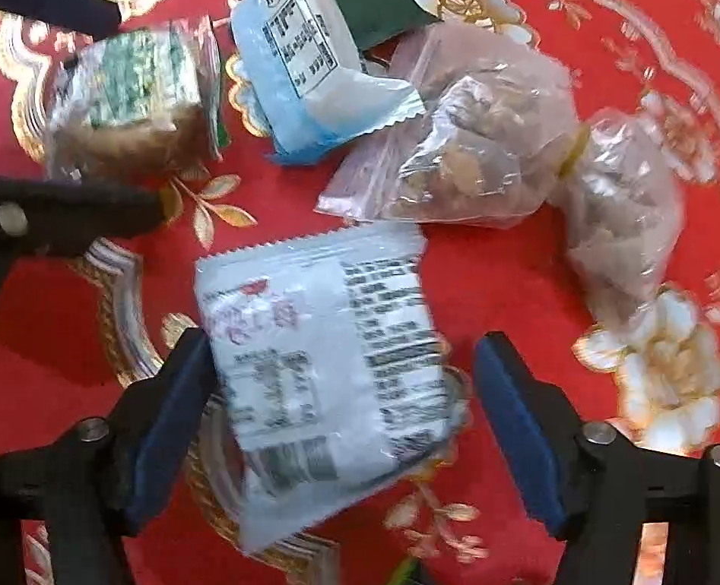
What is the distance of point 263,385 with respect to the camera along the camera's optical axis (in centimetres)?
10.8

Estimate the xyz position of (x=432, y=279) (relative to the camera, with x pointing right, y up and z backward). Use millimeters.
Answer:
(22, 4, -138)

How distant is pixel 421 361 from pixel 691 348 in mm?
112

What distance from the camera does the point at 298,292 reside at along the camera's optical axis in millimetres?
115

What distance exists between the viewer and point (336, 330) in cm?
11.2

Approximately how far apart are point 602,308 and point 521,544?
7.6 centimetres

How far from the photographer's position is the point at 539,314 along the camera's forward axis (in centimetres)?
13.8

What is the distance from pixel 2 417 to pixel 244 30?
149mm

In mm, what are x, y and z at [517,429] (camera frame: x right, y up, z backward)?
(33, -30, -93)

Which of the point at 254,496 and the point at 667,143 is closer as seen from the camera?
the point at 254,496

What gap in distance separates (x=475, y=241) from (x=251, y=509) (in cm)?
10.0

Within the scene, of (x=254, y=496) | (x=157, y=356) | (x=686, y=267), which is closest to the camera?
(x=254, y=496)

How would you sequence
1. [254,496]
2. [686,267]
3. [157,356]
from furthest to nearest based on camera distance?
[686,267], [157,356], [254,496]

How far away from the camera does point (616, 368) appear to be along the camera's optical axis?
13.6 centimetres

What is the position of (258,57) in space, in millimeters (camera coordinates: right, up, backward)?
(-31, 71, -127)

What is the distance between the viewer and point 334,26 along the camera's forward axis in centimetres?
12.0

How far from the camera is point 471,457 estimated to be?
0.415 feet

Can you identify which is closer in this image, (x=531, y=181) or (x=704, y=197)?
(x=531, y=181)

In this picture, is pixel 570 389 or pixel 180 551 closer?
pixel 180 551

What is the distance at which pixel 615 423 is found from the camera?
132 millimetres

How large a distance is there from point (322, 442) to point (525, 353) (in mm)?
68

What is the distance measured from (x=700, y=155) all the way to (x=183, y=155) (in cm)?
21.1

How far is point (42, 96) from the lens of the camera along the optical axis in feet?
0.459
